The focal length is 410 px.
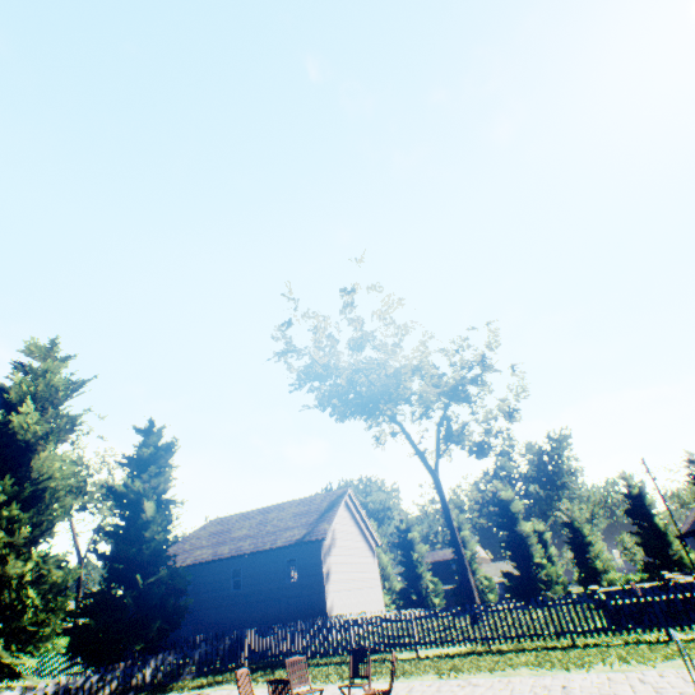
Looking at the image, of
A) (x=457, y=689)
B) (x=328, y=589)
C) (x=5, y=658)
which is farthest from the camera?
(x=328, y=589)

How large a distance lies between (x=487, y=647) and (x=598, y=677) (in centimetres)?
614

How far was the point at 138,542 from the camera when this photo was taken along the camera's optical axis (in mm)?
19468

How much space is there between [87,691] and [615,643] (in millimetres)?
17416

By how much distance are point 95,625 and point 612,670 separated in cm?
1857

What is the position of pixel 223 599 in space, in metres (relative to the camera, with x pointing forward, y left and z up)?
(29.98, 9.55, -19.51)

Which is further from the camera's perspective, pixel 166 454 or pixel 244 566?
pixel 244 566

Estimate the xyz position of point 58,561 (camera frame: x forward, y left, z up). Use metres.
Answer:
(14.53, 10.97, -8.18)

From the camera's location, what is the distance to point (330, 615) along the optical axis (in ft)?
80.8

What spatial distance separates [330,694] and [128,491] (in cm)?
1435

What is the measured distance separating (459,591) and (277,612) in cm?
2062

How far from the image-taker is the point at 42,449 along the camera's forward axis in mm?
15236

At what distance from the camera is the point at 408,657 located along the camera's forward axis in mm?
14858

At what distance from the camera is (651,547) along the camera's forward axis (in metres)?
35.8

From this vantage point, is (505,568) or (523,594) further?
(505,568)

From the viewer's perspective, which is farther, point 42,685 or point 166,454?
point 166,454

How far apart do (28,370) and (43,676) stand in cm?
1879

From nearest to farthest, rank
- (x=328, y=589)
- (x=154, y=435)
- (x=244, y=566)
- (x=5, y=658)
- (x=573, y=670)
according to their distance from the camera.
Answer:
(x=573, y=670)
(x=5, y=658)
(x=154, y=435)
(x=328, y=589)
(x=244, y=566)

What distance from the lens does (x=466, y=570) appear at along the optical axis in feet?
78.9

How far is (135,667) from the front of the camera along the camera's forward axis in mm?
14452

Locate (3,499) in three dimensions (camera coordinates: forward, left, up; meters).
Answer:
(13.34, 11.98, -5.34)

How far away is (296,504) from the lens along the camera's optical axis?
3552 cm

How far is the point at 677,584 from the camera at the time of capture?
12.9 m
